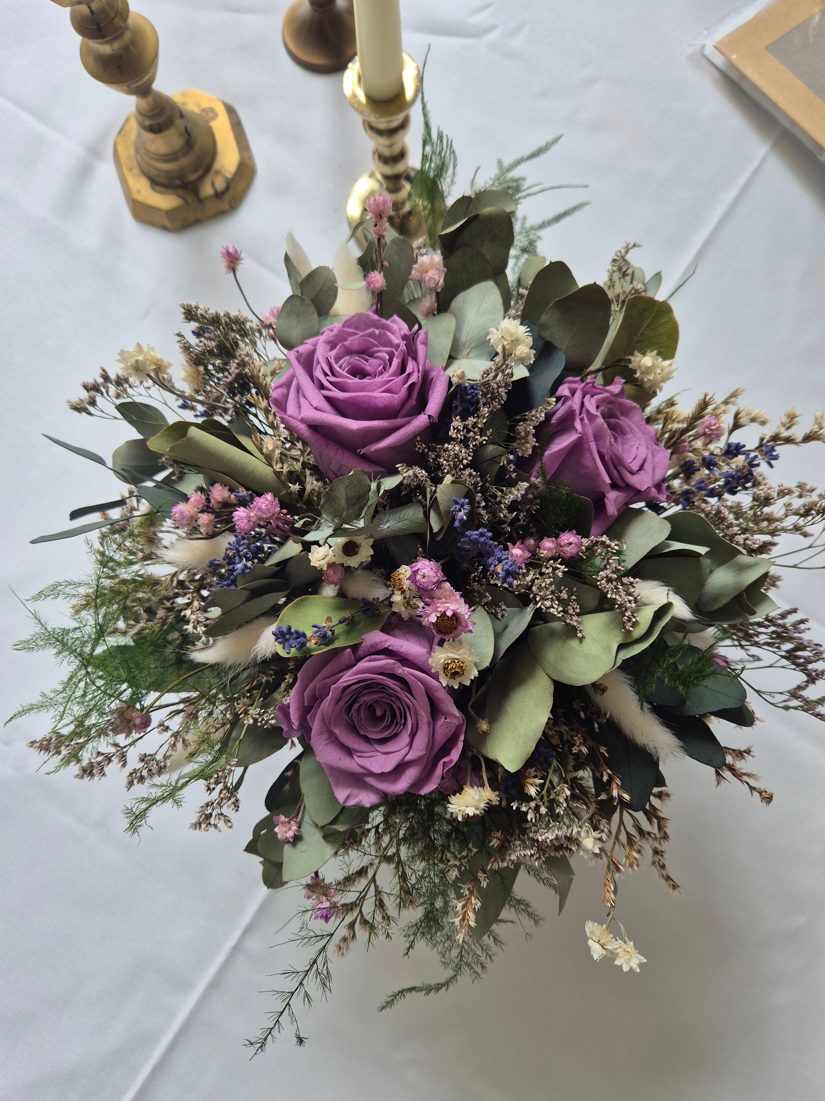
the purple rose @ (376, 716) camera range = 12 in.
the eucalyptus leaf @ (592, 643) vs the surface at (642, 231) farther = The surface at (642, 231).
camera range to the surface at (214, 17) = 20 in.
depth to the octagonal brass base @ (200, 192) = 20 in.
